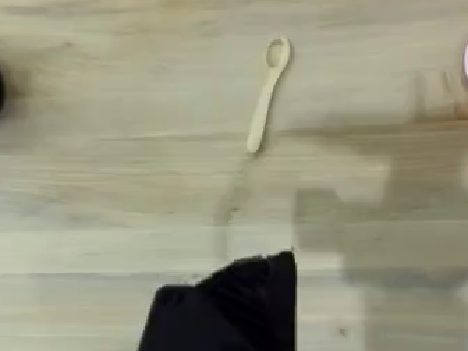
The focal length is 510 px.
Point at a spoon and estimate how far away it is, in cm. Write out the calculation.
Pixel: (277, 64)
Edges: (256, 152), (282, 38)
Size in pixels = √((282 - 256)² + (152 - 38)²) = 117 px
Actual size ≈ 10.9 cm
Distance from the camera = focal length × actual size / size in pixels = 510 × 10.9 / 117 = 47.5 cm
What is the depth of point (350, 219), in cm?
48.6
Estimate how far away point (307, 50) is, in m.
0.474
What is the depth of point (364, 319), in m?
0.496
